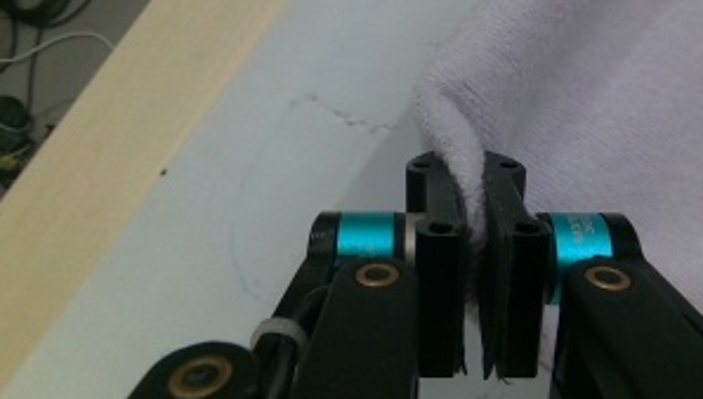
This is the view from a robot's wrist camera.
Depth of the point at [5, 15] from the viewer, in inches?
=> 46.7
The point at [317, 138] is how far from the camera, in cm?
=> 19.2
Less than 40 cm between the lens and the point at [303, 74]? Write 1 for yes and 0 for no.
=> 1
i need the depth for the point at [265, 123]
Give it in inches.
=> 7.9
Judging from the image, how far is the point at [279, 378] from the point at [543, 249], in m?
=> 0.043
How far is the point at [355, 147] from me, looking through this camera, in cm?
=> 18.7
